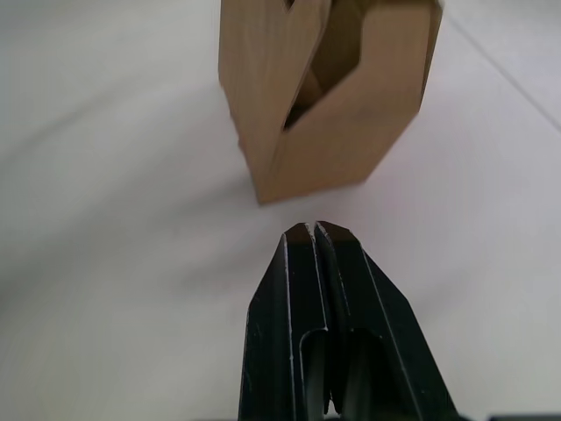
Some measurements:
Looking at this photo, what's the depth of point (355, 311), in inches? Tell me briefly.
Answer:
The range from the camera to point (355, 311) is 2.4 inches.
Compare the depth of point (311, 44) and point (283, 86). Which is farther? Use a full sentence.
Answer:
In terms of distance to the camera, between point (311, 44) and point (283, 86) the larger belongs to point (283, 86).
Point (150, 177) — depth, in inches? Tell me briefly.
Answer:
Point (150, 177) lies at roughly 6.9 inches from the camera.
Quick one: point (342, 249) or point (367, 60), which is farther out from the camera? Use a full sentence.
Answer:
Between point (342, 249) and point (367, 60), the one that lies farther from the camera is point (367, 60).
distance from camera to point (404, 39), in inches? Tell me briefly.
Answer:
The distance between the lens and point (404, 39) is 4.5 inches.
